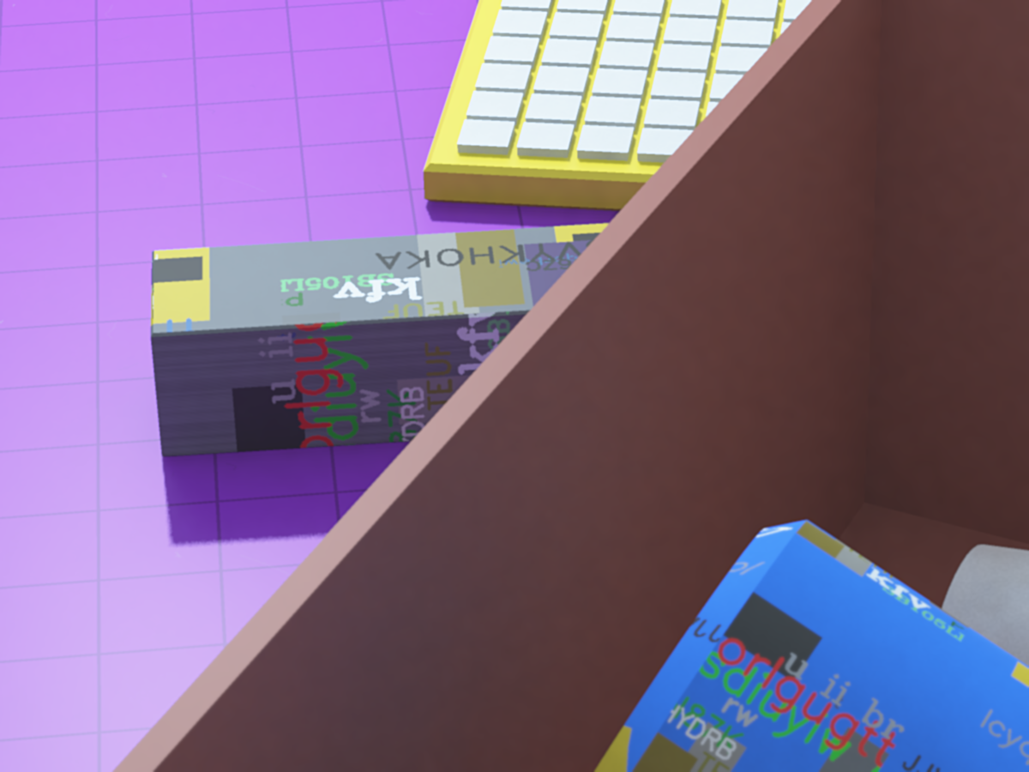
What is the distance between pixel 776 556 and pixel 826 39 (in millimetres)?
234

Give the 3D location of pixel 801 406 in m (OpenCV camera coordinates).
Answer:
(0.073, 0.005, 0.927)

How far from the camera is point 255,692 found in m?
0.673

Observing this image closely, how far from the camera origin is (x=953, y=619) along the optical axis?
2.279ft

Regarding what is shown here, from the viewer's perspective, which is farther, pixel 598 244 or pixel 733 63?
pixel 733 63

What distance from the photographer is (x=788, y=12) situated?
1.210 meters

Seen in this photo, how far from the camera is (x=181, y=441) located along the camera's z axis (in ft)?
3.363

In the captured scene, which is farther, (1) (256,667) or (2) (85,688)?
(2) (85,688)

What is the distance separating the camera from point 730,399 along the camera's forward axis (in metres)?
0.876

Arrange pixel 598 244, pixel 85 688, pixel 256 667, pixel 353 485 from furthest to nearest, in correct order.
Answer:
pixel 353 485
pixel 85 688
pixel 598 244
pixel 256 667

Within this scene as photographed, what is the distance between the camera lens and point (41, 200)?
115.2 cm

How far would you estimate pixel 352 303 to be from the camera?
3.334 ft

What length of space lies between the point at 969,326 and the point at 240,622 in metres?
0.207

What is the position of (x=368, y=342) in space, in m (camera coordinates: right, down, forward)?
(-0.041, -0.012, 1.012)

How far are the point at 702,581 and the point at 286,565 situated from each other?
14.4 cm

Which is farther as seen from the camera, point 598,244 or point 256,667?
point 598,244

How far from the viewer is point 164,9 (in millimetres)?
1261

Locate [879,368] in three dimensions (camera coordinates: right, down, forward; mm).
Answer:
(98, -5, 970)

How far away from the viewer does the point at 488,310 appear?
101.1cm

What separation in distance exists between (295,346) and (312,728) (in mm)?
321

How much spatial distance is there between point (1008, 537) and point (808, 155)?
0.147 m

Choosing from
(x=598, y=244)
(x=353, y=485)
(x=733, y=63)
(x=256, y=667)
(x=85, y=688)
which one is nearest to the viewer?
(x=256, y=667)

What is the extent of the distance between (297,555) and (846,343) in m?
0.161
